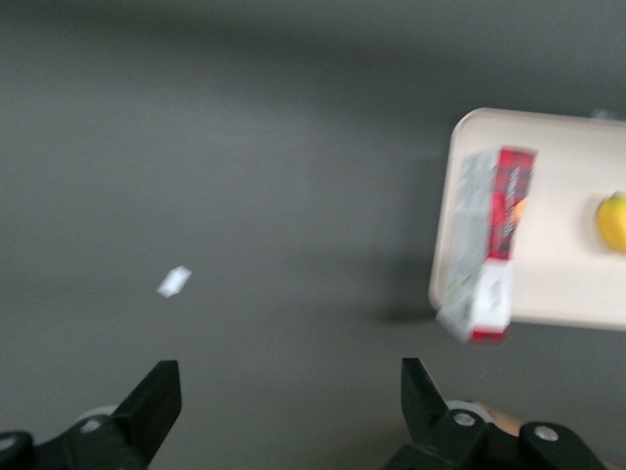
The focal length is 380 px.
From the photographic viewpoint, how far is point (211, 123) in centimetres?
47.6

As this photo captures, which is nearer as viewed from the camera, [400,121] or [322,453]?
[400,121]

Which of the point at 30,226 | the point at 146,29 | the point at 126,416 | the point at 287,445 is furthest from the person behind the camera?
the point at 287,445

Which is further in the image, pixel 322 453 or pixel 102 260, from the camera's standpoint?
pixel 322 453

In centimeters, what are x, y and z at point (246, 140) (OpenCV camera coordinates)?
(-8.7, -12.6, 48.0)

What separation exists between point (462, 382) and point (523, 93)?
39.6cm

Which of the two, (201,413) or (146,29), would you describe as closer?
(146,29)

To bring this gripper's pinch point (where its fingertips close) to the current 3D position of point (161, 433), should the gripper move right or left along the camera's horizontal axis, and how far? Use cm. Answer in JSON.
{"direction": "left", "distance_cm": 4.1}

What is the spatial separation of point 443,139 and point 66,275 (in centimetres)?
52.6

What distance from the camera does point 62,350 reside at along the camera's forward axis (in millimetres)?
517

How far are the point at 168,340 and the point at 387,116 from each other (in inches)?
16.41

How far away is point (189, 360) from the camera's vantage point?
20.61 inches

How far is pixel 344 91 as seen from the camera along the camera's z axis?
473mm

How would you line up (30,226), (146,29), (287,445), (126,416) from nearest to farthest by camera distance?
1. (126,416)
2. (146,29)
3. (30,226)
4. (287,445)

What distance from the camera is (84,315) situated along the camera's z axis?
510mm

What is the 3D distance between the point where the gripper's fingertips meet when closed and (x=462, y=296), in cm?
30.7

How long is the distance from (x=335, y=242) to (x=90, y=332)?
1.168ft

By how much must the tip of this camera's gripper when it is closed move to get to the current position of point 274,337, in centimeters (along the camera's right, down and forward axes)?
(-4.5, 8.1, 35.8)

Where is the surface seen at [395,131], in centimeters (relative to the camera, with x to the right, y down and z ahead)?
(10.2, -13.8, 48.2)

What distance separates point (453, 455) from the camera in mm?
85

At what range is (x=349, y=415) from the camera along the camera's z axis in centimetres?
54.0

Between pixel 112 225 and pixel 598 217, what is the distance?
63.7 cm

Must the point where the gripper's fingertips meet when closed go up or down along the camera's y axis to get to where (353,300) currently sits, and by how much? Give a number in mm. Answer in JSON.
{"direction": "down", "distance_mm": 29}

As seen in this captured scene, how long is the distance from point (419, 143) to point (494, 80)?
0.121 metres

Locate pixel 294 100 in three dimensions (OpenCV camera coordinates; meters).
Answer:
(-0.026, -0.175, 0.474)

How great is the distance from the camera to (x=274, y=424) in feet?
1.773

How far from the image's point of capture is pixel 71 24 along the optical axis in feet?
1.496
